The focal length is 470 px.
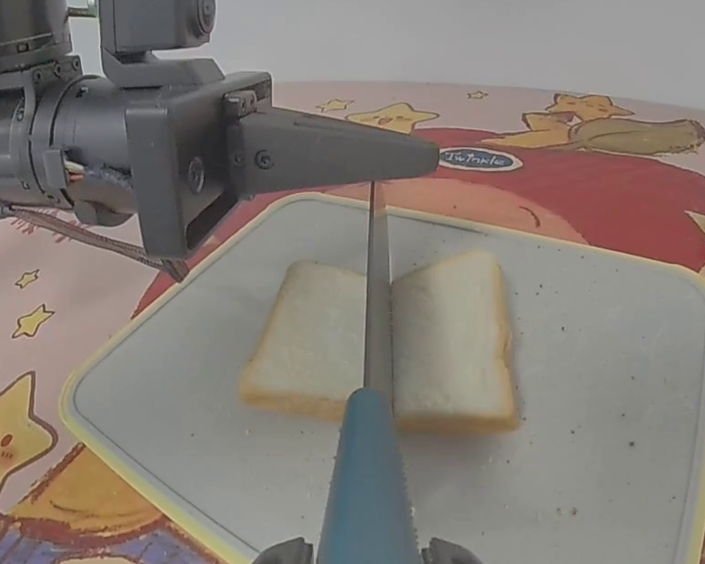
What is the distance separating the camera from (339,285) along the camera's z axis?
214 mm

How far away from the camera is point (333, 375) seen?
174mm

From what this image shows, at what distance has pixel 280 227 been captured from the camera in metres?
0.286

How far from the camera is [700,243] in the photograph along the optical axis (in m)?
0.216

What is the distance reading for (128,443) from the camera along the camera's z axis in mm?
178

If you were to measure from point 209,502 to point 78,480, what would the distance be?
0.065m

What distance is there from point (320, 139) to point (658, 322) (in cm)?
15.7

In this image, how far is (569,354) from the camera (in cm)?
17.5

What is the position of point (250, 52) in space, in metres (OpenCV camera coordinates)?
(-0.132, -0.296, 0.573)

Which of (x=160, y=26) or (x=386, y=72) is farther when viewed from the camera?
(x=386, y=72)

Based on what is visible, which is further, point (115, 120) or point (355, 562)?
point (115, 120)

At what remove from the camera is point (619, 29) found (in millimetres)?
353

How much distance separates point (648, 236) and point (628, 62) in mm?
239

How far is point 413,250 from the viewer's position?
0.245m

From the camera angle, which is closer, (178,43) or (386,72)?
(178,43)

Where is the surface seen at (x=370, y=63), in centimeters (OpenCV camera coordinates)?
(1.9, -24.4, 50.2)

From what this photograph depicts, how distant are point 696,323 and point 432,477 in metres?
0.132
